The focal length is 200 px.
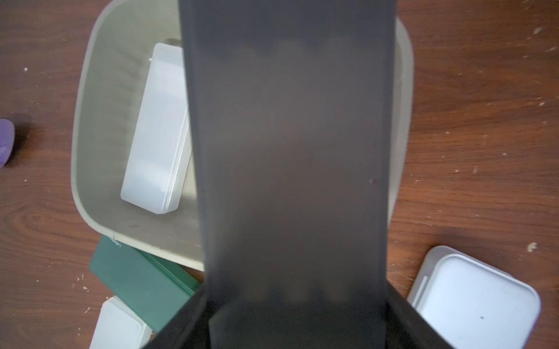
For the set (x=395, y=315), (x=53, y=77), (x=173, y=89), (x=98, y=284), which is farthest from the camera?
(x=53, y=77)

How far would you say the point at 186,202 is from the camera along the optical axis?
25.9cm

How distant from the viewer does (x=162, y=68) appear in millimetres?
242

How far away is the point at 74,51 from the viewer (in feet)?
1.03

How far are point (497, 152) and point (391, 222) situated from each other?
0.12 metres

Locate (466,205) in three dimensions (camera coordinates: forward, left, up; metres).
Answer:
(0.207, -0.191, -0.030)

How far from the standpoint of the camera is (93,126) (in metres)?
0.23

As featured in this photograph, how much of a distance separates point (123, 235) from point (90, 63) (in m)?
0.19

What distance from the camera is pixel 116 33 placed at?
222 mm

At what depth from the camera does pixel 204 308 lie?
0.232 ft

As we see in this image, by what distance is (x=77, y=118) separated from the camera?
0.747 ft

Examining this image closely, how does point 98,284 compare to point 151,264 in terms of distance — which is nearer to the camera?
point 151,264

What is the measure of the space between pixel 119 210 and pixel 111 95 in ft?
0.44

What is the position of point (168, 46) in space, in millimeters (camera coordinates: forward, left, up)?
(240, 144, 148)

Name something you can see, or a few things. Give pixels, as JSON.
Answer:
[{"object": "smoky case", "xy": [290, 151]}]

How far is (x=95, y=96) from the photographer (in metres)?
0.23

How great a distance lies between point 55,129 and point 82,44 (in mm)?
136
